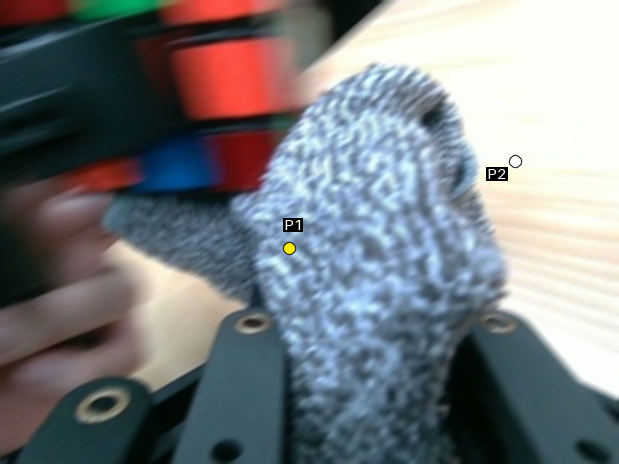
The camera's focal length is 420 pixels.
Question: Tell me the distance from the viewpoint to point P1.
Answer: about 7.6 centimeters

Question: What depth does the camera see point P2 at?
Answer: about 22.2 centimeters

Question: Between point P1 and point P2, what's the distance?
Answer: about 19.0 centimeters

